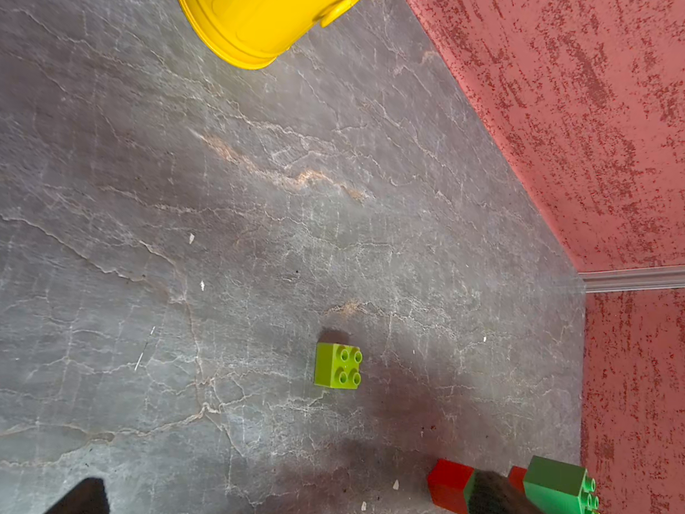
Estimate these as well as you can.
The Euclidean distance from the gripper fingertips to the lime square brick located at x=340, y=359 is 19.6 centimeters.
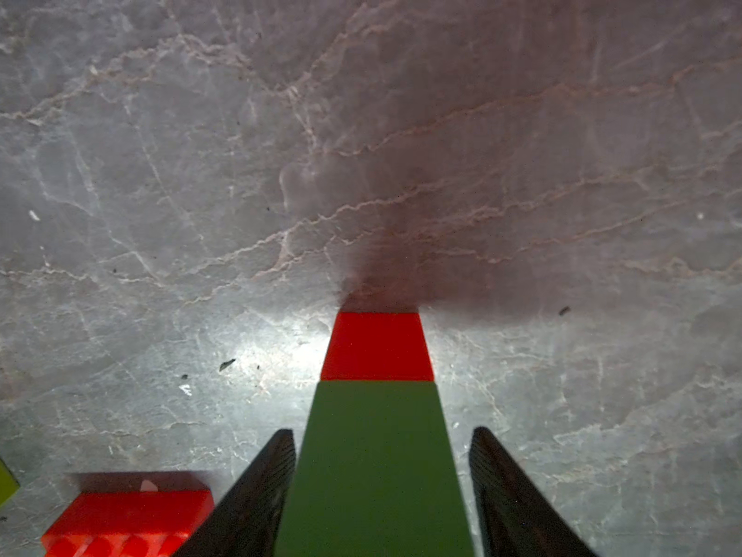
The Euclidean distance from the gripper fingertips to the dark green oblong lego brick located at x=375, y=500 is 3.5 centimeters.
